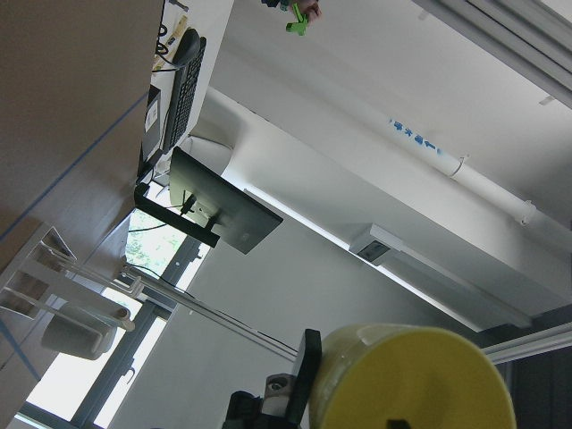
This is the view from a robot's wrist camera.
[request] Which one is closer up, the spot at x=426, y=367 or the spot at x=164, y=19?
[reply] The spot at x=426, y=367.
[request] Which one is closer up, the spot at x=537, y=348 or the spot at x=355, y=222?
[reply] The spot at x=537, y=348.
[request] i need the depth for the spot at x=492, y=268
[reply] 8.6ft.
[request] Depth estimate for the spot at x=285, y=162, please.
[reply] 8.4ft.
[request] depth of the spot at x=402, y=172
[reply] 8.3ft.
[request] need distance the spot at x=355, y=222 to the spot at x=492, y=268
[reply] 3.0ft.
